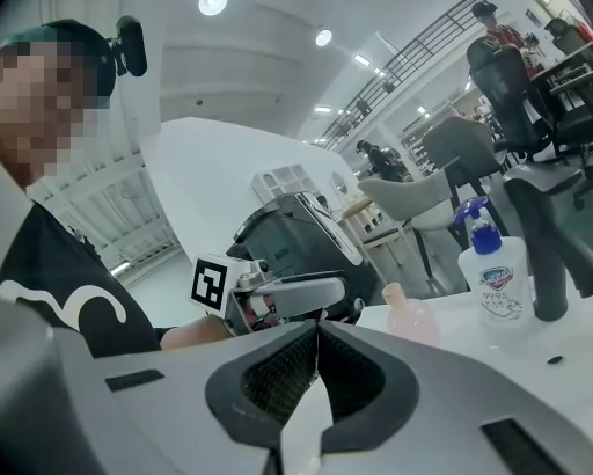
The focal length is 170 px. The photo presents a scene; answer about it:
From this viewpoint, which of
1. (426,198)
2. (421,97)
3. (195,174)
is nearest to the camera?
(426,198)

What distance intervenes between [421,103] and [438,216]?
6.219 meters

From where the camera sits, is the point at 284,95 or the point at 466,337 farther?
the point at 284,95

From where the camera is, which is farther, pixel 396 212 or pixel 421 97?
pixel 421 97

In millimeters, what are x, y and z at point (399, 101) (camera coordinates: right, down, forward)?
(2872, -3992, 3746)

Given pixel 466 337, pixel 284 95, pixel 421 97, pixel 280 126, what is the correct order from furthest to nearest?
pixel 280 126
pixel 284 95
pixel 421 97
pixel 466 337

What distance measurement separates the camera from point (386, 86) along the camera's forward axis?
3865 millimetres

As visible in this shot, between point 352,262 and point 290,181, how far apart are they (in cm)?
197.7

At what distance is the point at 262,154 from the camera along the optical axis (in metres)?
3.056

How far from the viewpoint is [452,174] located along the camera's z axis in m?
0.498

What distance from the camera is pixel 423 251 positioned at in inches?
37.11

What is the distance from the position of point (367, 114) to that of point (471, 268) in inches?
248.56

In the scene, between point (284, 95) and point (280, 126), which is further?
point (280, 126)

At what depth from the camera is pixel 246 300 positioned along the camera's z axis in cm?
19.5

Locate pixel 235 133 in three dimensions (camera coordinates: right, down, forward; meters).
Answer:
(-1.172, -1.919, 2.932)

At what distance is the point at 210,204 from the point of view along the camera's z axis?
2167 mm

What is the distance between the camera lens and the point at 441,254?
107.4cm

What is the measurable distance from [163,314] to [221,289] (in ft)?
14.053

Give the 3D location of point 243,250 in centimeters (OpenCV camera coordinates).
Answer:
(-47.2, 11.9, 154.7)

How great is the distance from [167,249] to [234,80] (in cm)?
480.1

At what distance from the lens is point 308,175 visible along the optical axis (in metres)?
3.200

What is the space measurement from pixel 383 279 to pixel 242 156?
9.225ft

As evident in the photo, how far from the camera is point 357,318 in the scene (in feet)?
3.460
